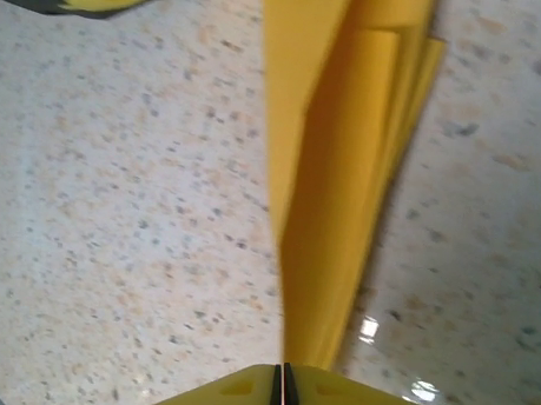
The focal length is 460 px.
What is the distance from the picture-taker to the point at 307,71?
10.5 cm

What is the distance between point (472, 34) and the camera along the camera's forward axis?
0.284 feet

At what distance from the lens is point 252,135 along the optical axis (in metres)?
0.124

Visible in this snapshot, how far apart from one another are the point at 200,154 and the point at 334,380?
0.263ft

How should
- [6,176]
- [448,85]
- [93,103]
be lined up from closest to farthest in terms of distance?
1. [448,85]
2. [93,103]
3. [6,176]

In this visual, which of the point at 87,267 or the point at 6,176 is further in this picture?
the point at 6,176

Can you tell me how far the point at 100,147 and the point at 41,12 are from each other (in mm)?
60

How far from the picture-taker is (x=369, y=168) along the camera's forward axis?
9.8 cm

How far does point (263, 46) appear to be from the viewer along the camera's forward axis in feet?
0.390

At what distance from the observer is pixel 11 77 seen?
0.216 m

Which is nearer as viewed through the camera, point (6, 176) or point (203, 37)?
point (203, 37)

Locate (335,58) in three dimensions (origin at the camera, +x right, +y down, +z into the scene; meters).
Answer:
(0.014, -0.031, 0.100)

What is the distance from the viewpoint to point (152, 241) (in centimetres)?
15.6

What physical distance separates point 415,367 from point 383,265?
2.3cm

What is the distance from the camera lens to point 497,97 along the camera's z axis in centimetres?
8.4

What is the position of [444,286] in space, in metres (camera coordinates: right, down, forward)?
(0.036, 0.017, 0.093)

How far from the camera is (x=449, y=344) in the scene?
9.3 centimetres

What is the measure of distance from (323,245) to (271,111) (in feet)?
0.119

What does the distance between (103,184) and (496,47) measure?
0.454ft

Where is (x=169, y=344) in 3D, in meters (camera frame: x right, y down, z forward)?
(-0.034, 0.048, 0.154)

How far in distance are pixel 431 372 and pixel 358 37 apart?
7.2 cm

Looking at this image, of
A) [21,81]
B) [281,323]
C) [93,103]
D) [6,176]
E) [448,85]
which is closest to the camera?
[448,85]

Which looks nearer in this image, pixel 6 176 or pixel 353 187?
pixel 353 187
